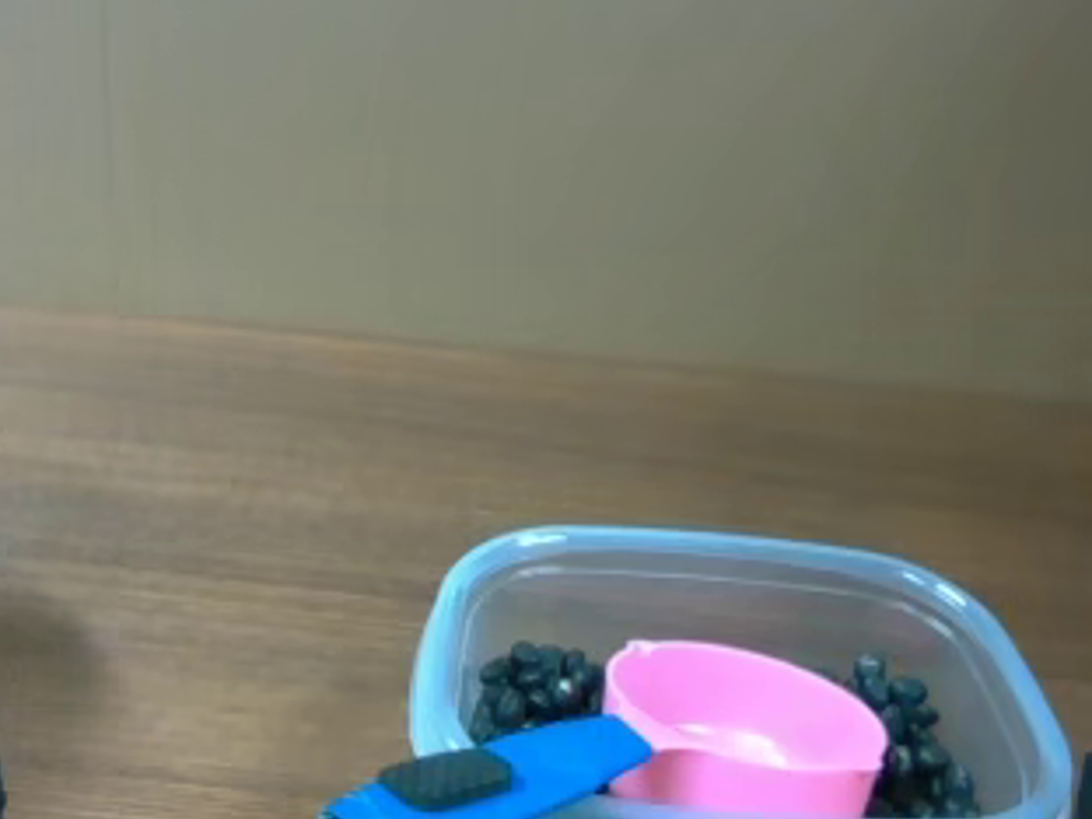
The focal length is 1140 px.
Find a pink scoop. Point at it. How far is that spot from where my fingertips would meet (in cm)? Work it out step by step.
Where the fingertips would meet: at (553, 800), depth: about 9.5 cm
Pink scoop: at (750, 726), depth: about 32.3 cm
Forward = object depth - fingertip depth = 32.3 - 9.5 = 22.8 cm
Right of the fingertips: about 5.6 cm
Down from the fingertips: about 6.3 cm
Total distance = sqrt(forward^2 + right^2 + down^2) = sqrt(22.8^2 + 5.6^2 + 6.3^2) = 24.3 cm
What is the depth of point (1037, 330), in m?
0.638
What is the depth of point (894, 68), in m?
0.575
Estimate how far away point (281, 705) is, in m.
0.367
